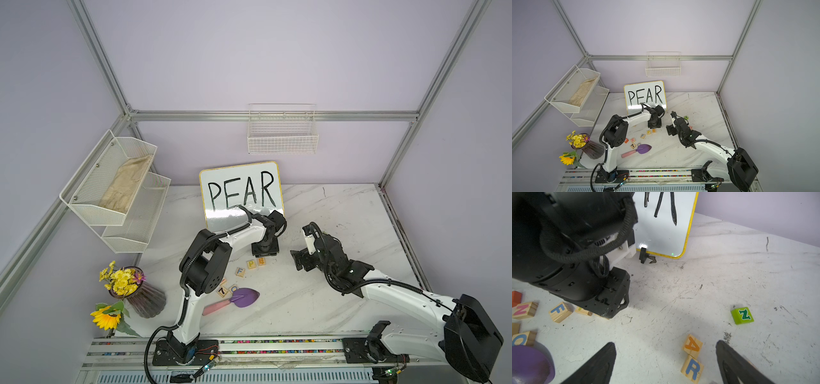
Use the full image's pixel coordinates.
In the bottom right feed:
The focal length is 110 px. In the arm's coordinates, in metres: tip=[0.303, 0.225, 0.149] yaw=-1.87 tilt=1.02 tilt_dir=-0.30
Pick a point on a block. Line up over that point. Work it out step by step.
Block: pixel (693, 345)
Spot straight below the gripper: (664, 352)
Gap right in the picture ≈ 0.053 m
Gap up in the picture ≈ 0.011 m
Picture right, in the arm's axes = (cos(yaw), sin(yaw)) = (cos(-1.87), sin(-1.87)) = (-0.295, -0.956)
Picture up, in the arm's axes = (-sin(yaw), cos(yaw)) = (0.956, -0.295)
Move = gap right * picture right + gap up * picture up = 0.053 * (-0.295, -0.956) + 0.011 * (0.956, -0.295) = (-0.005, -0.054) m
New position = tip + move = (0.303, 0.225) + (-0.005, -0.054) = (0.298, 0.171) m
Distance to move = sqrt((-0.005)^2 + (-0.054)^2) = 0.054 m
Lined up already (within 0.02 m)? 0.054 >= 0.02, so no
